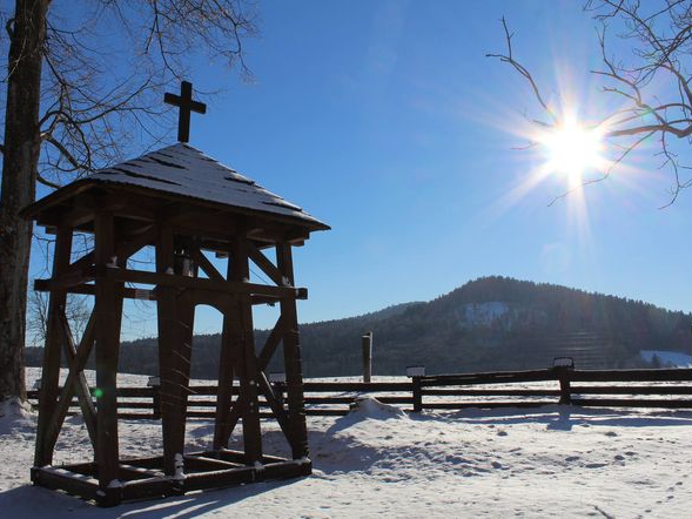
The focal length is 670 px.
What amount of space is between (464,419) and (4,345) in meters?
8.92

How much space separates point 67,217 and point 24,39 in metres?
7.13

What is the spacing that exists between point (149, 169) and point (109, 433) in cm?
288

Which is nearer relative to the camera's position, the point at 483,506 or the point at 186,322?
the point at 483,506

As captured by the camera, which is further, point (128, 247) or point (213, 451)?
point (213, 451)

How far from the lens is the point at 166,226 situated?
7490mm

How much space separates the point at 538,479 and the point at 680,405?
7.19 meters

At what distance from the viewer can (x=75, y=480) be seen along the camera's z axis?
6.75 m

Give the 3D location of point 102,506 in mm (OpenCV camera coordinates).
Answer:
(-2325, 2363, 6345)

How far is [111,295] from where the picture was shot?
6.87 meters

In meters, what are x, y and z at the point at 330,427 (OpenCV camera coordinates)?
(-0.24, 2.69, 10.63)

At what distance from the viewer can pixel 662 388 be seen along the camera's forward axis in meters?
13.2

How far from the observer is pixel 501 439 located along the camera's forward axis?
9.45m

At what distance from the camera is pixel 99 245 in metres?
6.89

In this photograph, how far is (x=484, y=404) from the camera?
1471cm

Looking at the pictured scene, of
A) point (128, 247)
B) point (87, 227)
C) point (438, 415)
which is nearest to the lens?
point (128, 247)

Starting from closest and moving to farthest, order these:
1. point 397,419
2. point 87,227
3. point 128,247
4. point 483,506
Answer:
point 483,506 < point 128,247 < point 87,227 < point 397,419

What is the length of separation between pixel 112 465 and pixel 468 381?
1009cm

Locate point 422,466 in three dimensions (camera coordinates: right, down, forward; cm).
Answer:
(93, 253, 816)

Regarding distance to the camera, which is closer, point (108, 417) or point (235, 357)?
point (108, 417)

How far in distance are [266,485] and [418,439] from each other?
8.88ft

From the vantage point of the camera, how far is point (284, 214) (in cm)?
820

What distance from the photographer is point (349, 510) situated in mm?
6259
